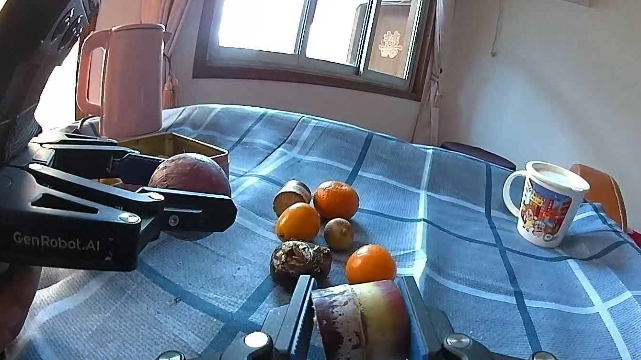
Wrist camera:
How far is the small brown fruit at (338,231) from me, looking through this camera? Tell me briefly.
Answer:
Measured from the camera, the small brown fruit at (338,231) is 25cm away.
Does the small brown fruit at (338,231) measure less than 4cm from side to side?
Answer:
yes
Distance of the cartoon mug from the lens? Tell me briefly.
Answer:
From the lens, the cartoon mug is about 30cm away.
